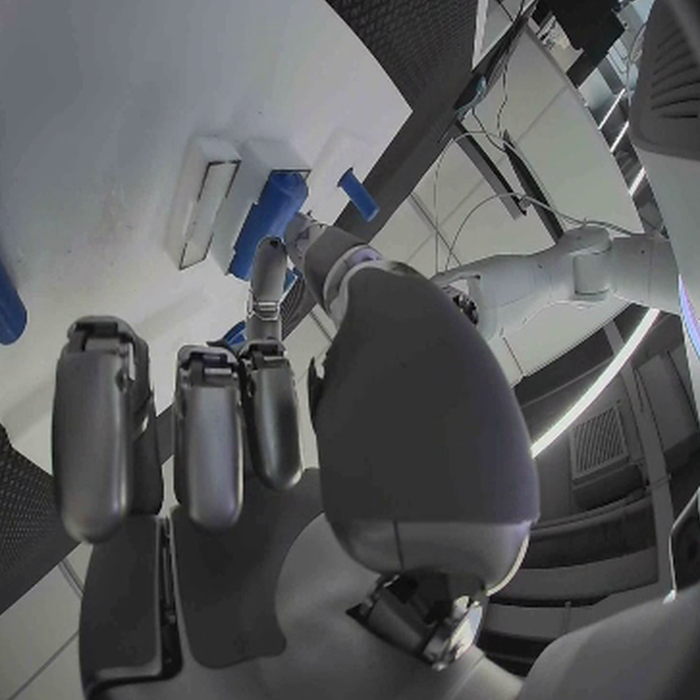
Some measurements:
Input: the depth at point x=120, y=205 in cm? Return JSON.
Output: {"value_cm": 6.4}
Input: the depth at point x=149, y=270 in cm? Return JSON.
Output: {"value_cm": 10.2}
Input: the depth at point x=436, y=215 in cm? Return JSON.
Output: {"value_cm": 128.1}
